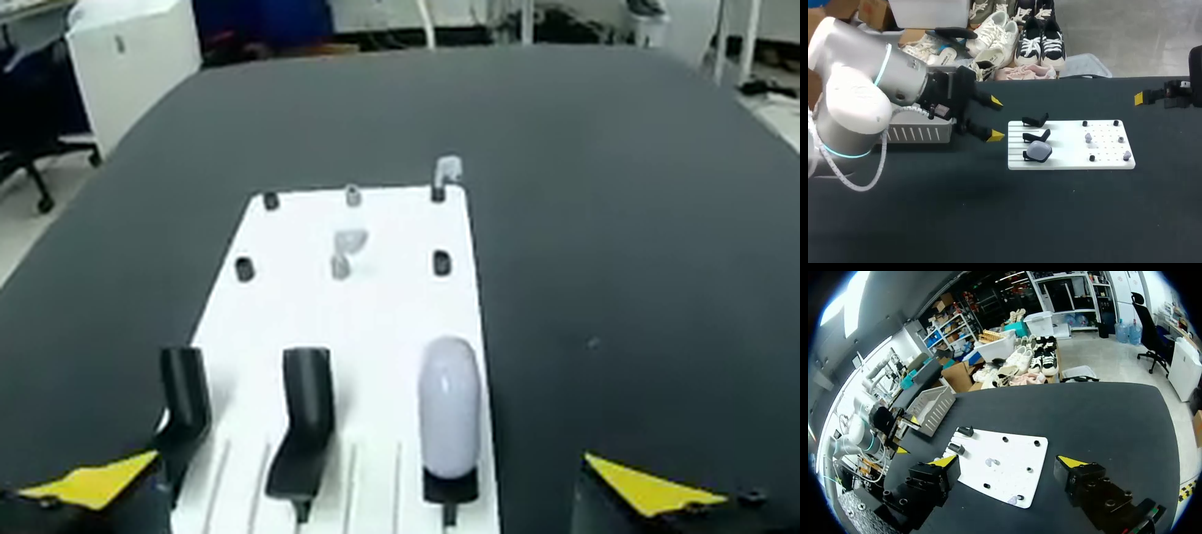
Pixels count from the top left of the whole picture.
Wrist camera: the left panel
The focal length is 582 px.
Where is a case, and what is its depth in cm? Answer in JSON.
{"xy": [449, 408], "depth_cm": 20.1}
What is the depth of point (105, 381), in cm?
30.1
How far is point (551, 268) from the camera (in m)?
0.351
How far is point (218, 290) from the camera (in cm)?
34.7
